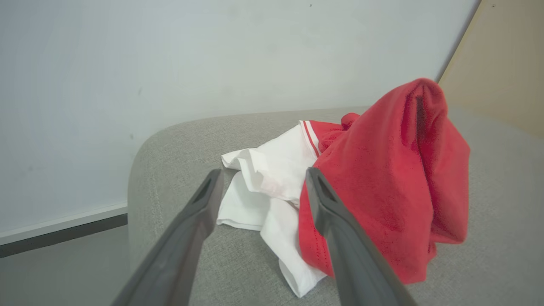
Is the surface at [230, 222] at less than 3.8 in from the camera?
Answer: no
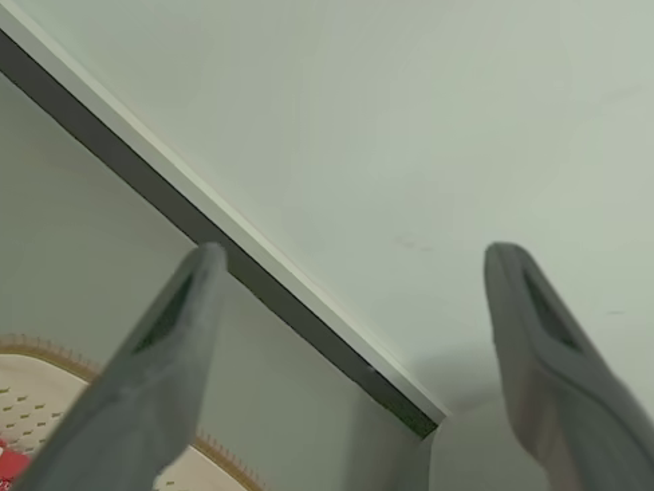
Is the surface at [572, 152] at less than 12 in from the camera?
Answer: no
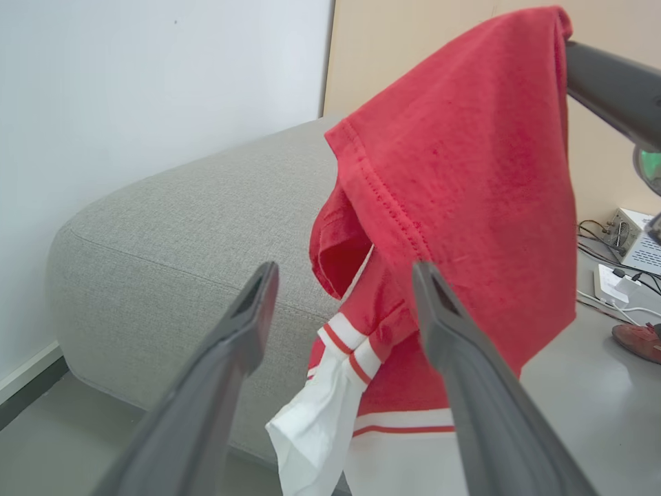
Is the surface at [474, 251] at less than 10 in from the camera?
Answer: yes
